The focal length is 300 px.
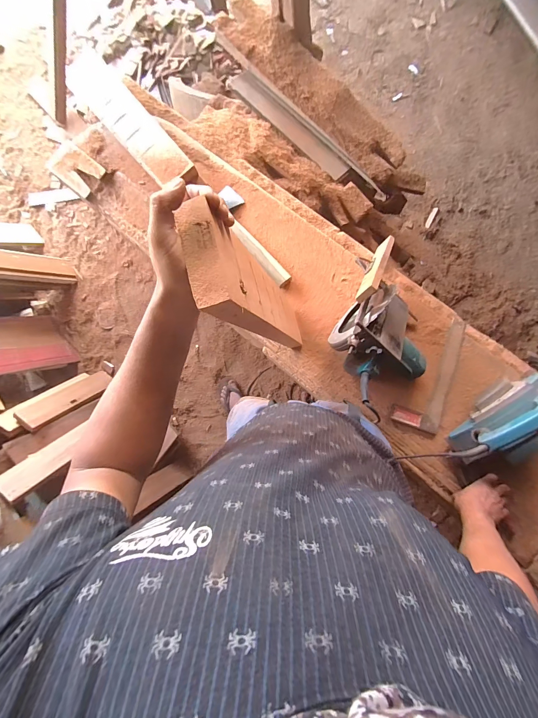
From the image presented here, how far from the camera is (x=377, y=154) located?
103.6 cm

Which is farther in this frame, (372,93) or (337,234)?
(372,93)

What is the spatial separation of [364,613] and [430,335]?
763 millimetres

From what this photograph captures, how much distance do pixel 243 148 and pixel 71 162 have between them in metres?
0.58

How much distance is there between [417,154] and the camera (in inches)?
67.21

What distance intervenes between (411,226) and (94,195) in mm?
1544

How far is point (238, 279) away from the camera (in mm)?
341

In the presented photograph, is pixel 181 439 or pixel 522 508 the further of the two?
pixel 181 439

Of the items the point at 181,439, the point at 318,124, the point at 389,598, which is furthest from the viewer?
the point at 181,439

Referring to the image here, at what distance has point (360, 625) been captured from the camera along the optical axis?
0.17 meters

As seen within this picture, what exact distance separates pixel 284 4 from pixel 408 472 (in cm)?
142.8

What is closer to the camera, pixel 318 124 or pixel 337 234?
pixel 337 234

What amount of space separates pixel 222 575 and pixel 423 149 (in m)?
2.19

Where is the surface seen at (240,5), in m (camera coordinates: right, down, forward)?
(-0.093, -1.169, 1.003)

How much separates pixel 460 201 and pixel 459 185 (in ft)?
0.27

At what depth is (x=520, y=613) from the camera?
0.30m

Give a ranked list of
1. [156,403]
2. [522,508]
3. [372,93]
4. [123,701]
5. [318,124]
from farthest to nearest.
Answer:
1. [372,93]
2. [318,124]
3. [522,508]
4. [156,403]
5. [123,701]

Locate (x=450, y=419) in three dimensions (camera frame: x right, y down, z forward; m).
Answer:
(0.463, 0.154, 0.773)

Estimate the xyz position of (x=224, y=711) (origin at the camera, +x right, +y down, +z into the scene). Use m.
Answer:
(-0.020, 0.157, 0.135)

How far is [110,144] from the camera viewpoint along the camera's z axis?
103.4 centimetres

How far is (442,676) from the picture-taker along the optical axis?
0.537 feet

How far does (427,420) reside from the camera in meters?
0.77

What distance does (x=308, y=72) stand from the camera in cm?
99.0
